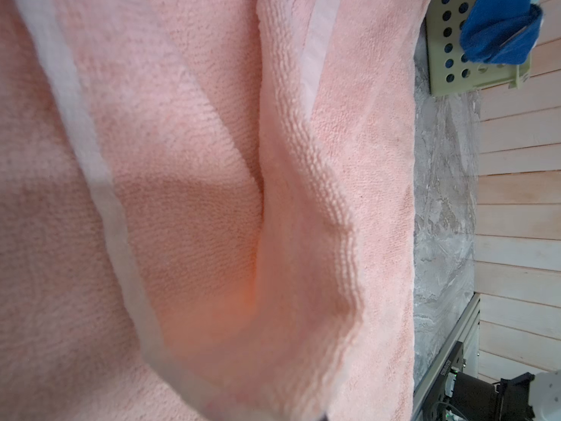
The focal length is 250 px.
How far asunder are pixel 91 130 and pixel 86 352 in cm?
7.1

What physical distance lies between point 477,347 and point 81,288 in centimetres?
82.8

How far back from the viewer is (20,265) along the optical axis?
7.9 cm

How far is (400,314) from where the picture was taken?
0.264m

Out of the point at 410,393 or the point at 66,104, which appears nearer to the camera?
the point at 66,104

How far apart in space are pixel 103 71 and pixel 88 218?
44mm

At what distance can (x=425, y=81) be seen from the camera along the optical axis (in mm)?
309

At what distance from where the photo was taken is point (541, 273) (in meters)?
0.548

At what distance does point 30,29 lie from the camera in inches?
2.95

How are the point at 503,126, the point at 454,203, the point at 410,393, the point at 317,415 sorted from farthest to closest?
1. the point at 503,126
2. the point at 454,203
3. the point at 410,393
4. the point at 317,415

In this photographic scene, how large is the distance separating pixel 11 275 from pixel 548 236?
2.658ft

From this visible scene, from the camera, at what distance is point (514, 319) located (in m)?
0.588

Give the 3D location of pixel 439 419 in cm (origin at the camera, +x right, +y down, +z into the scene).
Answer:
(24.1, 29.6, 36.5)

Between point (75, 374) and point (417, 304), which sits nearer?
point (75, 374)

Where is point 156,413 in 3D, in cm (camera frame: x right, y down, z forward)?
(-5.2, 7.9, 10.6)

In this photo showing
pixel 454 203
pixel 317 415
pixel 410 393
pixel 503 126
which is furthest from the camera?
pixel 503 126

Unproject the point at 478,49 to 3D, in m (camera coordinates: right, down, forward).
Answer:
(0.187, -0.141, 0.238)

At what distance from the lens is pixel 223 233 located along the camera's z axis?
11.3cm

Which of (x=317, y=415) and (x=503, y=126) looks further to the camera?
(x=503, y=126)

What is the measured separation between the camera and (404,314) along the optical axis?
0.272 meters

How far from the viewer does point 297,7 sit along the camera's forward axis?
0.452 feet

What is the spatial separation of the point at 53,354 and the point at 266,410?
0.073m

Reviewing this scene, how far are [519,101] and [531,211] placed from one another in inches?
8.98
